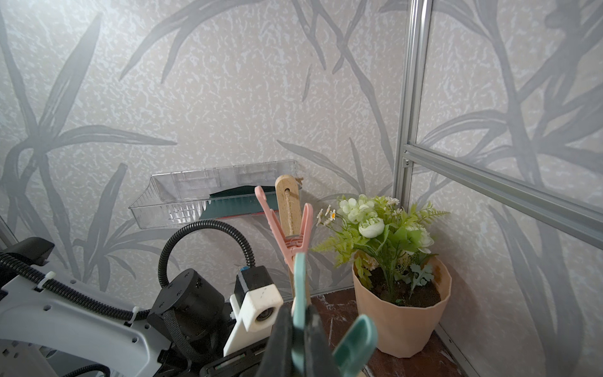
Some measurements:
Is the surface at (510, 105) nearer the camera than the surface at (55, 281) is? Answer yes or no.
No.

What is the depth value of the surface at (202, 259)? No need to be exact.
622 millimeters.

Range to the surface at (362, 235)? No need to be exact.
429 millimeters.

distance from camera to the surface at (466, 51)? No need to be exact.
397 millimeters.

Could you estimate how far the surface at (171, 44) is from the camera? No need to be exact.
428 millimeters.

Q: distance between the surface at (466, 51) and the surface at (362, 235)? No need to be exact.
366 millimeters.

